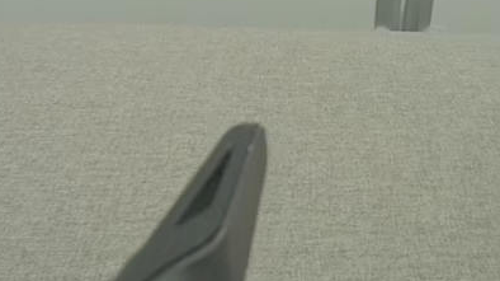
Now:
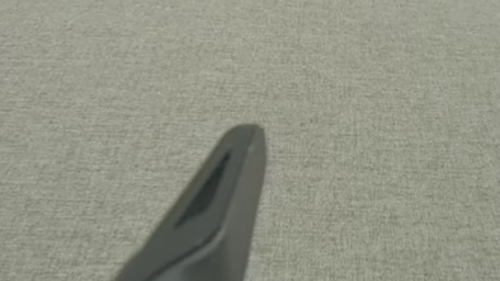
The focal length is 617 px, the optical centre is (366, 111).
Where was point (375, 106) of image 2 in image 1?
[328, 158]
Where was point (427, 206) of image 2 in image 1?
[371, 241]
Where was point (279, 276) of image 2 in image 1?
out of view
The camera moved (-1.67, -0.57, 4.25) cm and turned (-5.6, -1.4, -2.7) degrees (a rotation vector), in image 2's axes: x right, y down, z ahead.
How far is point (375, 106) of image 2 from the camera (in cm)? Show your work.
Match in image 1: (328, 158)
Lens distortion: small
With the camera's turn undone = (328, 158) rotated by (5.6, 1.4, 2.7) degrees = (342, 96)
Shift in x = 342 - 375 = -33 px
Pixels from centre = 342 - 366 = -24 px
Depth = (focal length * move right - pixels from centre * move ahead) / shift = (617 * (-1.67) - (-24) * 4.25) / (-33) = (-1030.39 - (-102)) / (-33) = -928.39 / (-33) = 28.1 cm
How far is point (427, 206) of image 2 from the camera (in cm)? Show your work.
Match in image 1: (371, 241)
Lens distortion: small
With the camera's turn undone = (371, 241) rotated by (5.6, 1.4, 2.7) degrees = (381, 180)
Shift in x = 381 - 427 = -46 px
Pixels from centre = 381 - 366 = 15 px
Depth = (focal length * move right - pixels from centre * move ahead) / shift = (617 * (-1.67) - 15 * 4.25) / (-46) = (-1030.39 - 63.75) / (-46) = -1094.14 / (-46) = 23.8 cm
